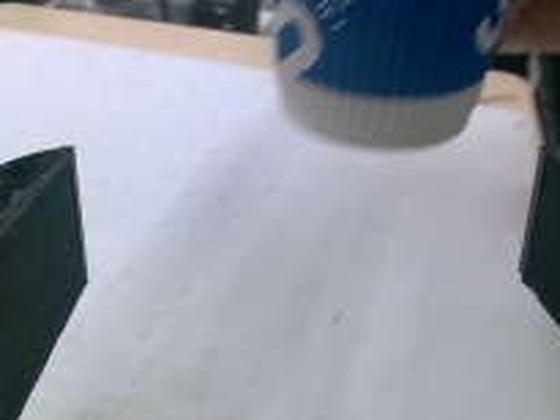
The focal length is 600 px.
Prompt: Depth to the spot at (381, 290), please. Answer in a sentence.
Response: In camera coordinates, the spot at (381, 290) has a depth of 32.1 cm.

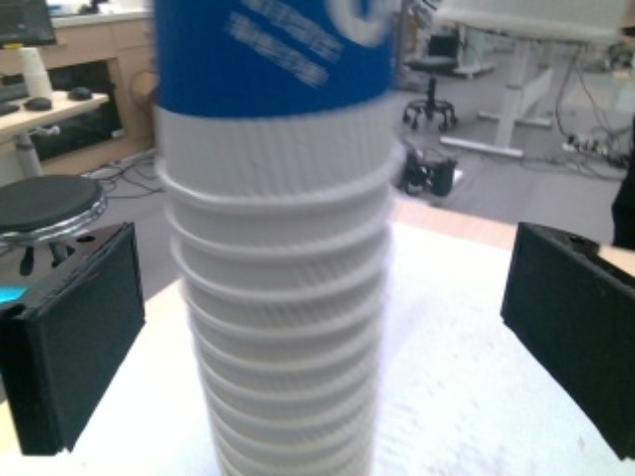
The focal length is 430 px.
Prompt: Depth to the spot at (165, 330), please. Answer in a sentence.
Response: In camera coordinates, the spot at (165, 330) has a depth of 46.6 cm.

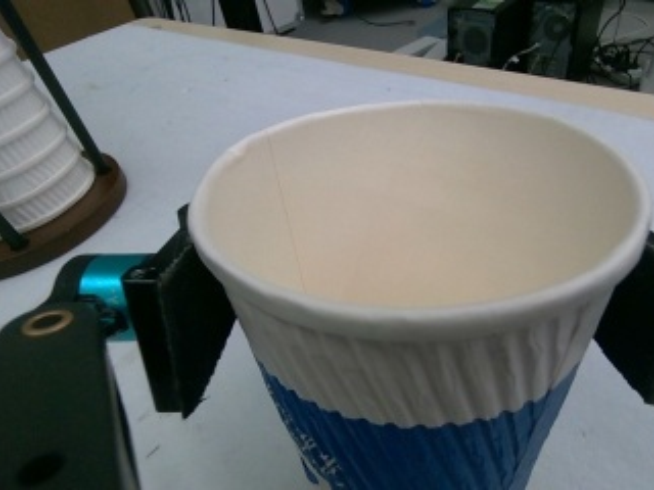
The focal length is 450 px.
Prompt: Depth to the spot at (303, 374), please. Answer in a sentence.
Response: In camera coordinates, the spot at (303, 374) has a depth of 6.5 cm.

